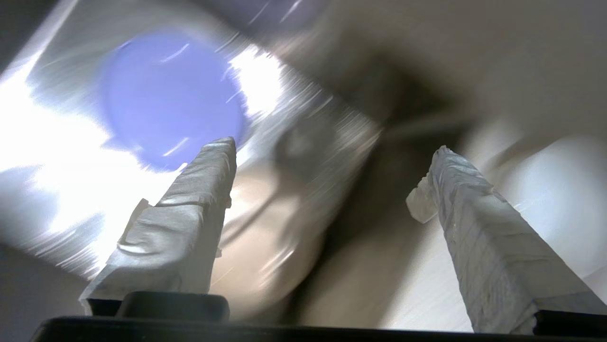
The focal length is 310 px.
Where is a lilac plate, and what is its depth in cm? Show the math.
Position in the image: (171, 99)
Edge pixels: (108, 126), (229, 68)
Apparent size = √((229 − 108)² + (126 − 68)²) = 134 px
Physical size ≈ 17.9 cm
Distance = focal length × physical size ÷ apparent size = 310 × 17.9 ÷ 134 = 41.4 cm
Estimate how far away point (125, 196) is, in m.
0.416
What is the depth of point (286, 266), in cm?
45.6
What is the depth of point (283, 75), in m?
0.461
